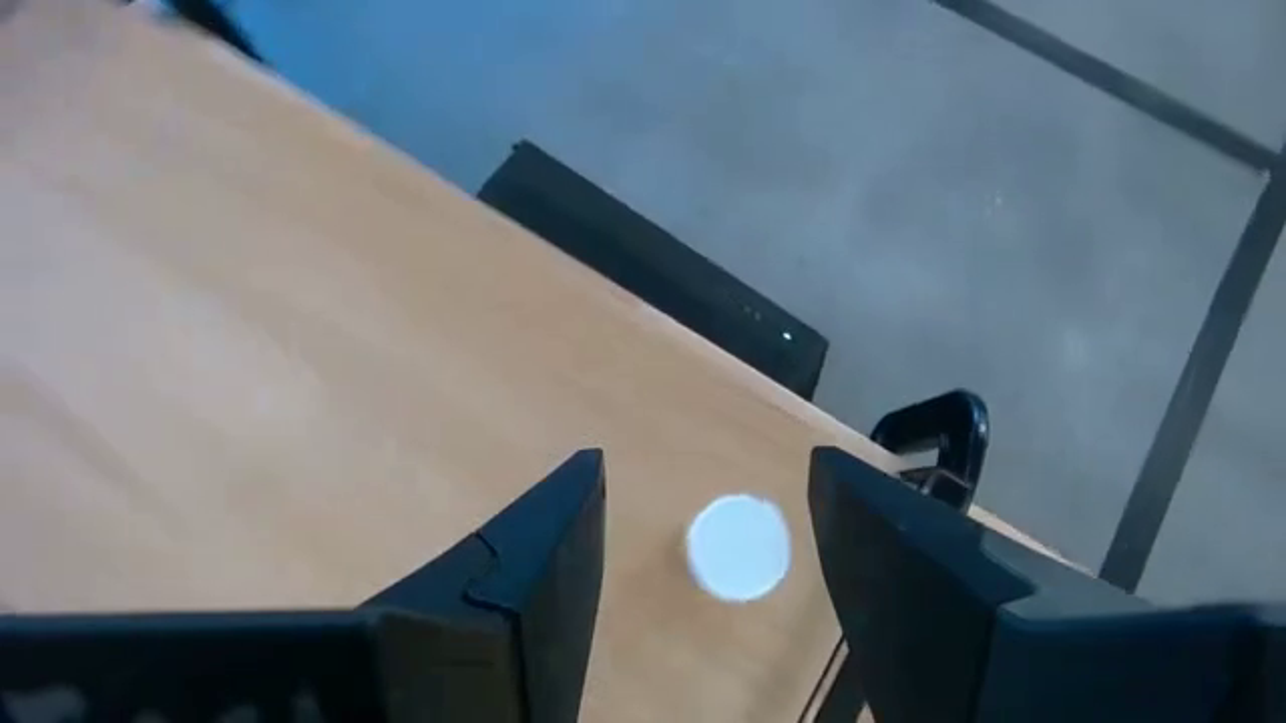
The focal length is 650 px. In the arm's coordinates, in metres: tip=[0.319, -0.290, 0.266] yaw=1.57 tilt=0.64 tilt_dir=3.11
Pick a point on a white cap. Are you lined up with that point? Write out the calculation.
White cap: at (738, 533)
Spot straight below the gripper: (678, 512)
Gap right in the image ≈ 0.012 m
Gap up in the image ≈ -0.008 m
Image right, in the arm's axes = (cos(yaw), sin(yaw)) = (cos(1.57), sin(1.57)) = (0.001, 1.000)
Image up, in the arm's axes = (-sin(yaw), cos(yaw)) = (-1.000, 0.001)
Move = gap right · image right + gap up · image up = 0.012 · (0.001, 1.000) + (-0.008) · (-1.000, 0.001) = (0.008, 0.012) m
Target = tip + move = (0.319, -0.290) + (0.008, 0.012) = (0.327, -0.278) m
Distance to move = √(0.008² + 0.012²) = 0.014 m
Lined up (within 0.02 m)? 0.014 < 0.02, so yes
